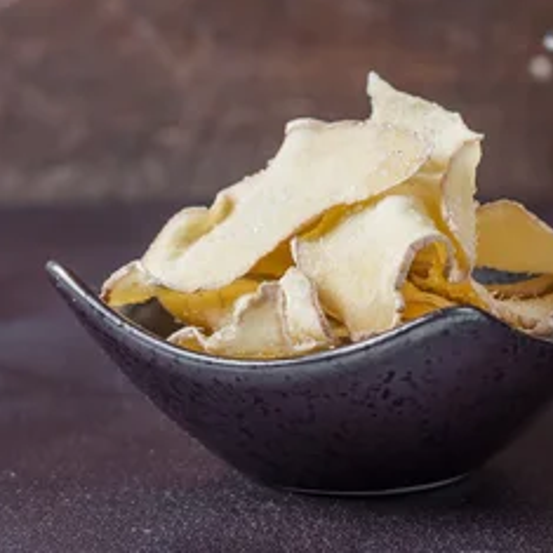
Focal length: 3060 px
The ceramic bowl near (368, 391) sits 50.9 cm from the camera.
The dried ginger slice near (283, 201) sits 52.9 cm from the camera.
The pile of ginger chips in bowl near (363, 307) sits 51.8 cm from the camera.
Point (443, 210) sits 52.9 cm from the camera.
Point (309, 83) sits 76.0 cm from the camera.
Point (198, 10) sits 75.5 cm from the camera.
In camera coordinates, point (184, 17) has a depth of 75.6 cm.
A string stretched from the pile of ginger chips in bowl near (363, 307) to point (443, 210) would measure 2.4 cm.
